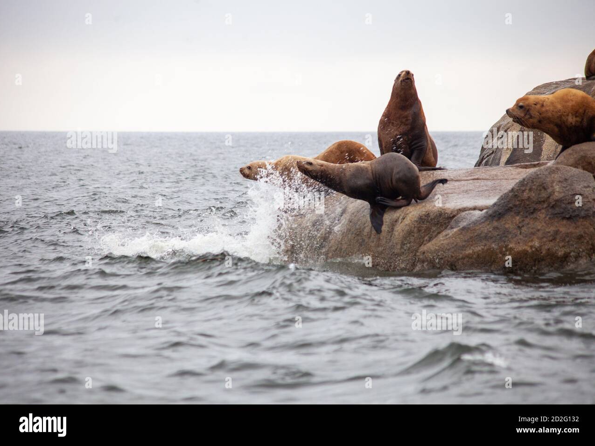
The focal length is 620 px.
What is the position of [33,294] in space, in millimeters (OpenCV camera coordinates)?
(-3529, 953, 8283)

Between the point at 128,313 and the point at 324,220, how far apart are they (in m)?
3.75

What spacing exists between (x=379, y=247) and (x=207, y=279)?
2.43 metres

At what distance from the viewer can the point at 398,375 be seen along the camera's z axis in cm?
486

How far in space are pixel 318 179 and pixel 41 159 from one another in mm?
42045

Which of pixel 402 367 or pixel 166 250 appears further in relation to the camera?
pixel 166 250

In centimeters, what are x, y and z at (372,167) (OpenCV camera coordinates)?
(104, -77, 852)

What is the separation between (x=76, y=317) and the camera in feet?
23.2

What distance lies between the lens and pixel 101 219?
15.7 meters

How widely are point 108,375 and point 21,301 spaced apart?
3463 millimetres

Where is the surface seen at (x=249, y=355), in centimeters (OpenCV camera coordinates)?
(-42, 118, 547)

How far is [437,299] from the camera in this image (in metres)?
6.72

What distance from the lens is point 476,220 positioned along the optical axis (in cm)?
758

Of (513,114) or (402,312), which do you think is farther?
(513,114)

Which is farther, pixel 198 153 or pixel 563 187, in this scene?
pixel 198 153

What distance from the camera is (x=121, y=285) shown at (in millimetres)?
8538

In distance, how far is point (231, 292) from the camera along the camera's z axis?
7.89 meters

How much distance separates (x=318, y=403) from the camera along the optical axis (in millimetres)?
4433

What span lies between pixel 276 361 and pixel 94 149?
75.6 meters

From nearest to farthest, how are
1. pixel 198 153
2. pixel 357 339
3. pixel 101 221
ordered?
pixel 357 339 < pixel 101 221 < pixel 198 153

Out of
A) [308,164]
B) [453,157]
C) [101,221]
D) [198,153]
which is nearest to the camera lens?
[308,164]

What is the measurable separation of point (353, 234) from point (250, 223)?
5696 millimetres

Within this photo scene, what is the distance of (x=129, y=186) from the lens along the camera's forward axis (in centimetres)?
2605
